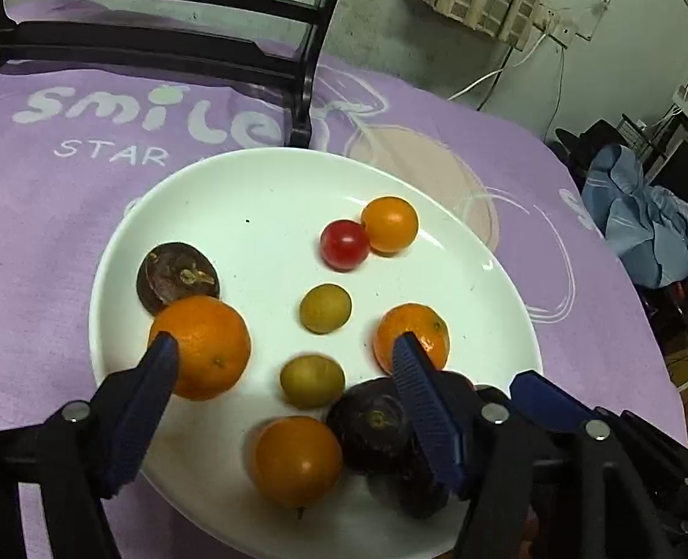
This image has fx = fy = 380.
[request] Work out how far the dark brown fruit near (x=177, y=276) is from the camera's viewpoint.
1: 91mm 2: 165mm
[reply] 2
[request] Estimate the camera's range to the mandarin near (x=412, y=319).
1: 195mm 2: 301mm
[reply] 1
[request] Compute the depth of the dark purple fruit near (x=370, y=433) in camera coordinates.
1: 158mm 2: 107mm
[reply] 1
